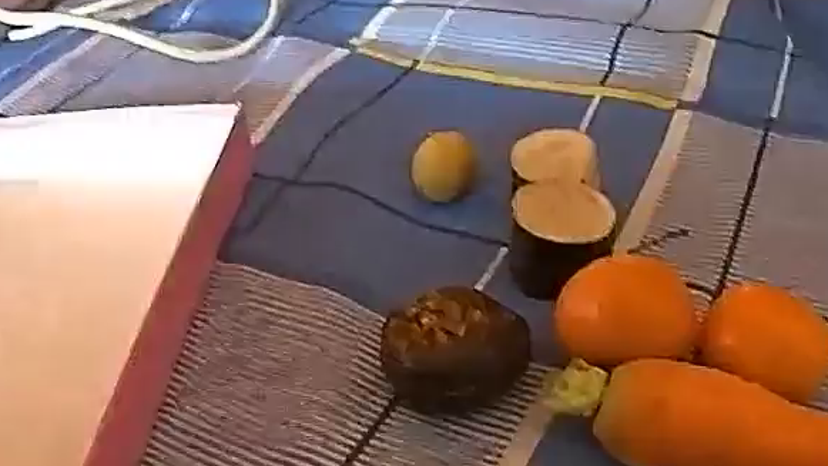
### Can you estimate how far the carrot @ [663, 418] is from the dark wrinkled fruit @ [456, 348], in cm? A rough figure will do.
approximately 6 cm

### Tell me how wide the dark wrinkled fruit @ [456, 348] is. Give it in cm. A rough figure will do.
approximately 4 cm

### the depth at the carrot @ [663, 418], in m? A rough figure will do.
approximately 0.22 m

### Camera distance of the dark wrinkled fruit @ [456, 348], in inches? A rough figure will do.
approximately 10 in

